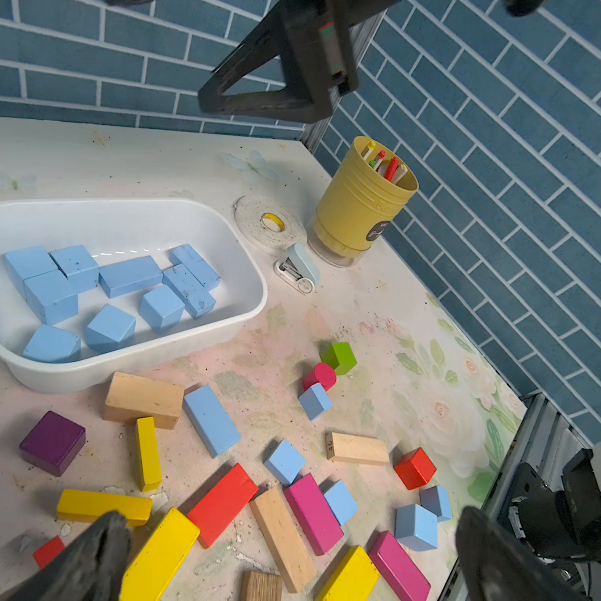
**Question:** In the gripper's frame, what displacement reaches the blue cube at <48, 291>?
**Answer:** left 8.2 in, down 0.8 in, forward 8.3 in

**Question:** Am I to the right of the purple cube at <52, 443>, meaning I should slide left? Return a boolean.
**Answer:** true

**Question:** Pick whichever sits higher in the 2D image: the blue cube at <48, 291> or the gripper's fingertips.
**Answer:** the blue cube at <48, 291>

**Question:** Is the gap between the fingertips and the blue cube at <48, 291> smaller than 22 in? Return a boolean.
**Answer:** true

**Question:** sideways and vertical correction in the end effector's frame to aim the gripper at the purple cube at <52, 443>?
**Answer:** left 6.6 in, down 3.6 in

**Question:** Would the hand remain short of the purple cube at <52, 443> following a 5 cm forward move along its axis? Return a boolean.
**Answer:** true

